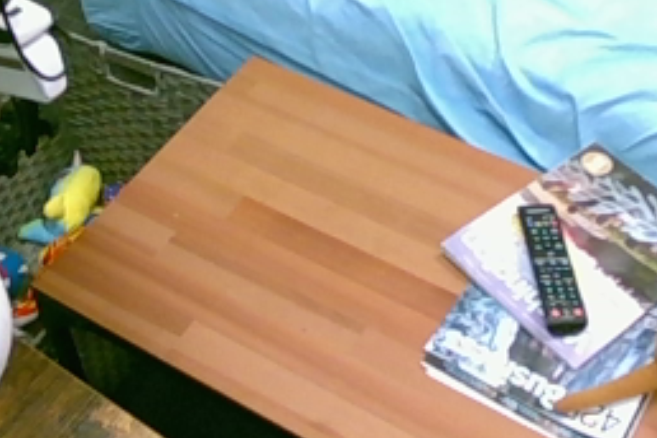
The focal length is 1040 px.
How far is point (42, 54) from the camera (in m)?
1.222
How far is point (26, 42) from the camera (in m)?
1.205
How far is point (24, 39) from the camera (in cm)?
120.0
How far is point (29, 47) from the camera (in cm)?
121.5
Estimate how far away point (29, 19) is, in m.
1.217
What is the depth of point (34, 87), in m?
1.244
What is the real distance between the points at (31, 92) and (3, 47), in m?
0.066
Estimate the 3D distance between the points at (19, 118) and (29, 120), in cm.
1.4
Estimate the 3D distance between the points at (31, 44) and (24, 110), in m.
0.105
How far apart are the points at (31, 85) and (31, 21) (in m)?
0.078
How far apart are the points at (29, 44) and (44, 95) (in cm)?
6.4
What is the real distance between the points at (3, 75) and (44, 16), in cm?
9.2
